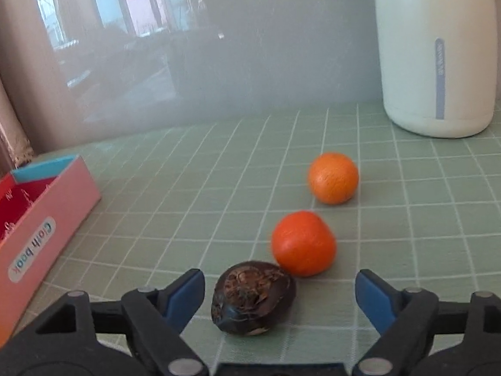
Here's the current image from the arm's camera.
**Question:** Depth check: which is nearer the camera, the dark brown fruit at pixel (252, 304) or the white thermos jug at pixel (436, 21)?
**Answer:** The dark brown fruit is nearer.

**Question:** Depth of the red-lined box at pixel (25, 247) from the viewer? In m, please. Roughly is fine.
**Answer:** Looks like 0.22m.

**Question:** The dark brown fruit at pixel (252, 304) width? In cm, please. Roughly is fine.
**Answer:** Approximately 4cm.

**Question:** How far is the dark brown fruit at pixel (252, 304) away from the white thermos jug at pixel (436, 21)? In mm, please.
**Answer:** Somewhere around 267mm.

